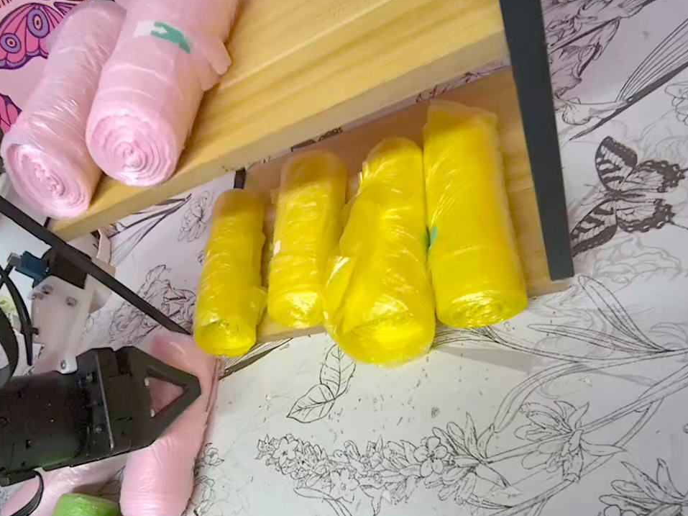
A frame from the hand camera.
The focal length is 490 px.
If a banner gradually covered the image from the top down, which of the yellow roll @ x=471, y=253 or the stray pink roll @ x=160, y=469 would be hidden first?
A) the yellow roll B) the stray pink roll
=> A)
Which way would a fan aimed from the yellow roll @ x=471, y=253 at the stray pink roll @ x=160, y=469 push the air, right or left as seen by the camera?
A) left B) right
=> A)
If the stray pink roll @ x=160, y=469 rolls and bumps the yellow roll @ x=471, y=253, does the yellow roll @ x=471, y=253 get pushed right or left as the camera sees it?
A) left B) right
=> B)
